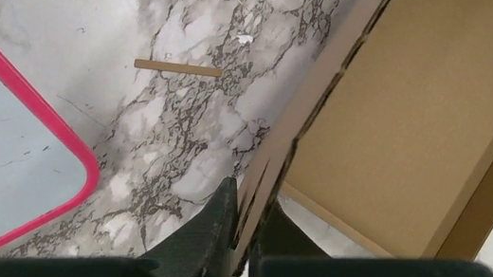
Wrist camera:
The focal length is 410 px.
After a top-bottom mirror of this image, would the small wooden stick at (140, 64) sit in the left or right half? Return JSON.
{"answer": "left"}
Would the small wooden stick at (140, 64) have to move leftward in the picture to reach its centre? Return JSON.
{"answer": "no"}
